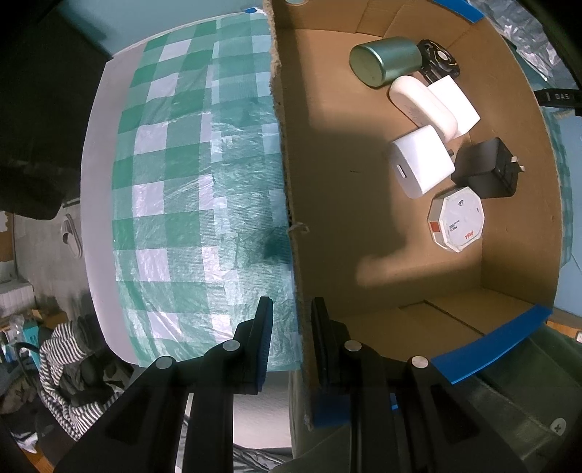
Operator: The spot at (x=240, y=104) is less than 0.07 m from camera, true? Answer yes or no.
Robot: no
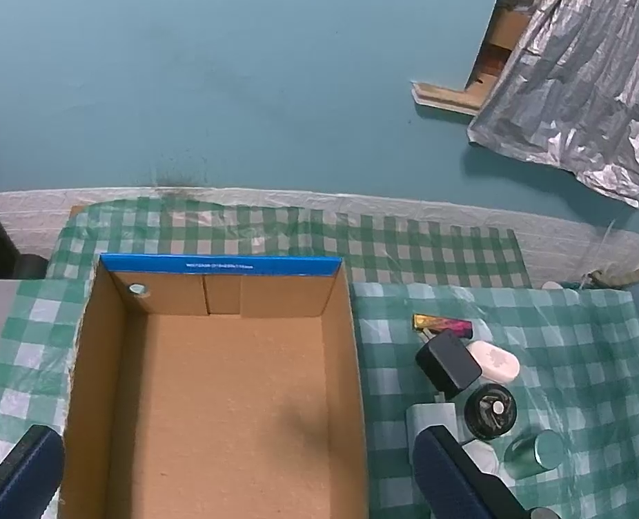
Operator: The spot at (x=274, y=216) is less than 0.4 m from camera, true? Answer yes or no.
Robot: no
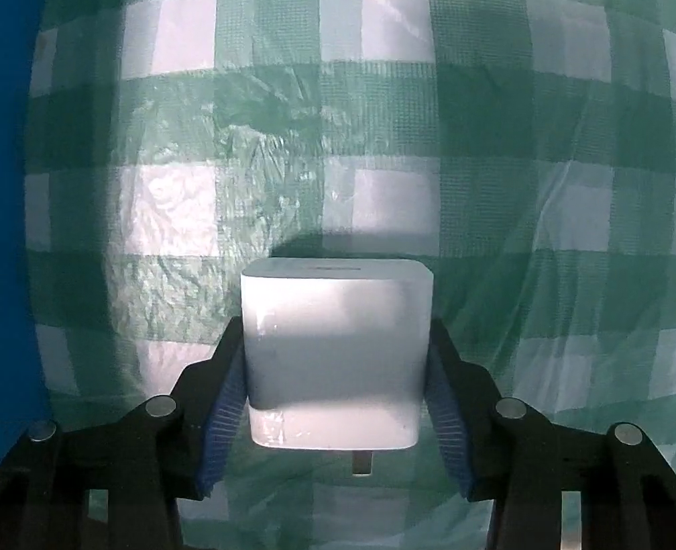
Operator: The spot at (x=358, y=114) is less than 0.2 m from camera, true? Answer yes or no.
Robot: yes
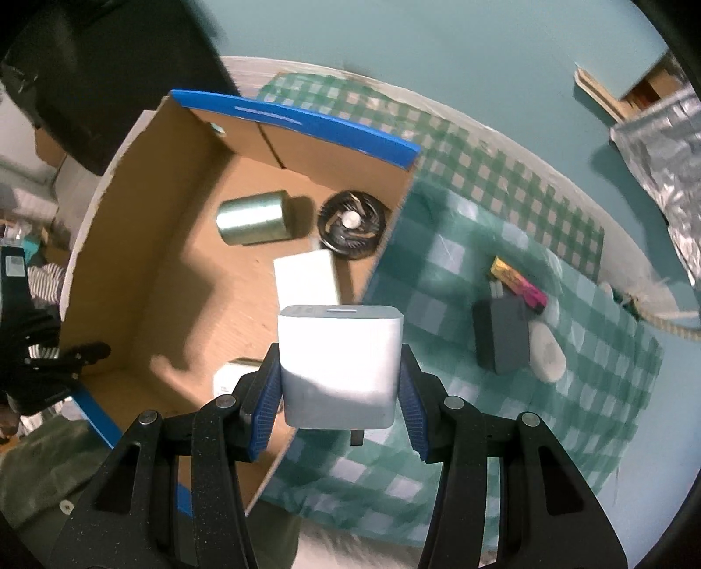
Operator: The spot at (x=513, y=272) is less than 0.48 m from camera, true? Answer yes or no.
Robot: yes
